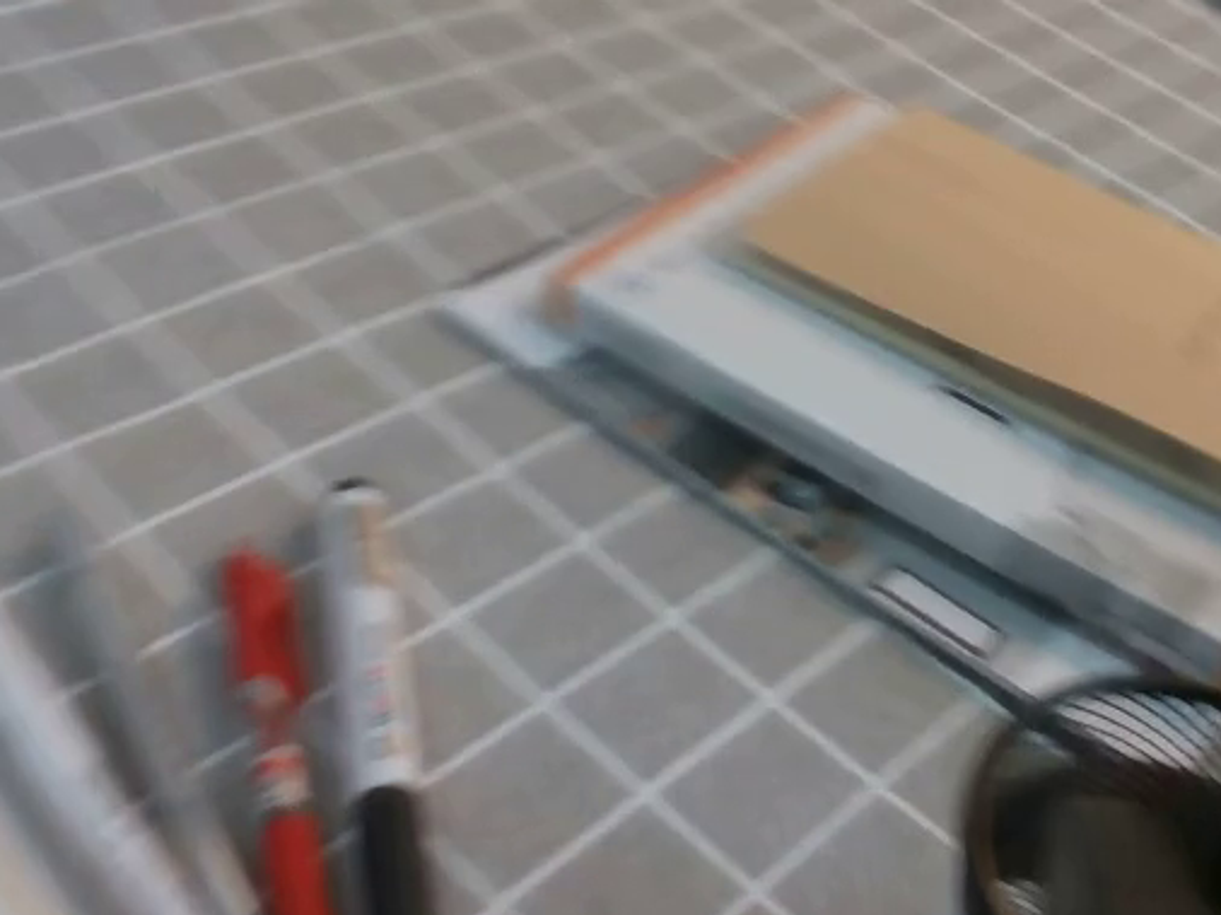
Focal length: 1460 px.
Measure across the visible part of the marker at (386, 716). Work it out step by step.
Real size: about 1.7 cm
Edge pixels: (341, 722), (413, 713)
Size in pixels = sqrt((413 - 341)^2 + (722 - 713)^2) = 73 px
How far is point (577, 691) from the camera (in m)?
0.39
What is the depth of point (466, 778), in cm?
36.6
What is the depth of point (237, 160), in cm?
53.3
